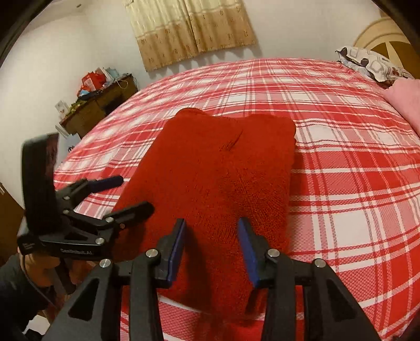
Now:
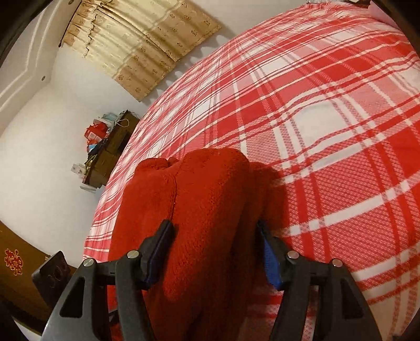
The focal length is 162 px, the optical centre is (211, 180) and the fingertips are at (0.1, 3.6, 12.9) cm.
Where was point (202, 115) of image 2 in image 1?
[238, 102]
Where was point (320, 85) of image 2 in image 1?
[326, 119]
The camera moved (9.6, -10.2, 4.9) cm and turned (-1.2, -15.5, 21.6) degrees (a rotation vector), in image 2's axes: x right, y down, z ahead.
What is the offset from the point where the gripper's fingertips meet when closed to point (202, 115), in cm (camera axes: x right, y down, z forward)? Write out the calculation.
In image 1: (238, 102)
Lens distortion: small
Without the rotation = (238, 102) rotated by (1.2, 15.5, -21.6) degrees = (251, 80)
Parallax in x = 251 - 202 = 49 px
Pixels from centre = 251 - 211 = 40 px
Depth = (focal length * move right - pixels from centre * move ahead) / parallax = (162 * 9.6 - 40 * 4.9) / 49 = (1555.2 - 196) / 49 = 1359.2 / 49 = 27.7 cm
Right of the camera ≈ -1.8 cm
Down from the camera ≈ -11.9 cm
Offset = (right, down, depth) - fingertips = (-1.8, -11.9, 27.7) - (0.1, 3.6, 12.9) = (-1.9, -15.5, 14.8) cm
Would closing now pinch that exact spot? no
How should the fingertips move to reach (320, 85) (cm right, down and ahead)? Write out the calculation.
In image 1: (326, 119)
Lens distortion: too large to triangulate
Depth by eye ≈ 12.3 cm
Right of the camera ≈ 11.8 cm
Down from the camera ≈ -10.3 cm
Offset = (right, down, depth) - fingertips = (11.8, -10.3, 12.3) - (0.1, 3.6, 12.9) = (11.7, -13.9, -0.6) cm
Would closing now pinch that exact spot? no
